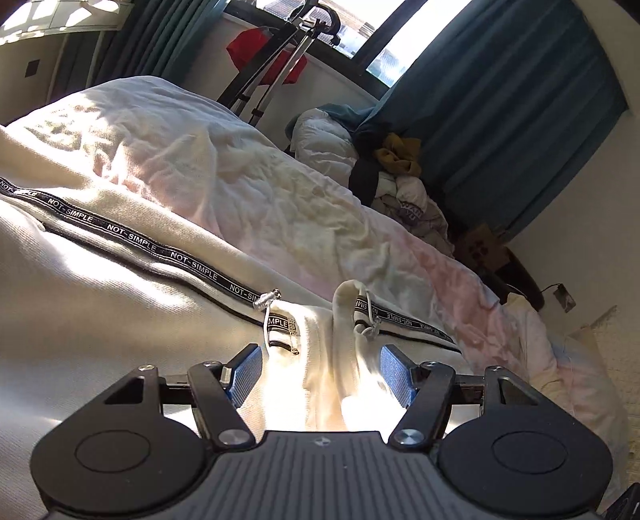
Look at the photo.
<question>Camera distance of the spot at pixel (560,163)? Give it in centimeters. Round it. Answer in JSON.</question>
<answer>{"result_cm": 143}</answer>
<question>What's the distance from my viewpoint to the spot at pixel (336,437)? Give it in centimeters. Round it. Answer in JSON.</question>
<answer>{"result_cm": 6}</answer>
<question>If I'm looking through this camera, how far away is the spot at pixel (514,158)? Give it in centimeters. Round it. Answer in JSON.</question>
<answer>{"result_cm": 149}</answer>
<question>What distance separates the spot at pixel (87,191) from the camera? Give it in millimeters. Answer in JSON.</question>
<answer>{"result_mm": 170}</answer>
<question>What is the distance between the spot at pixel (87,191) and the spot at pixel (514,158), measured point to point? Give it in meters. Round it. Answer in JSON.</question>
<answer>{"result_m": 2.03}</answer>
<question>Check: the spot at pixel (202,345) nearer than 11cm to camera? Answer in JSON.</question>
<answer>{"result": false}</answer>
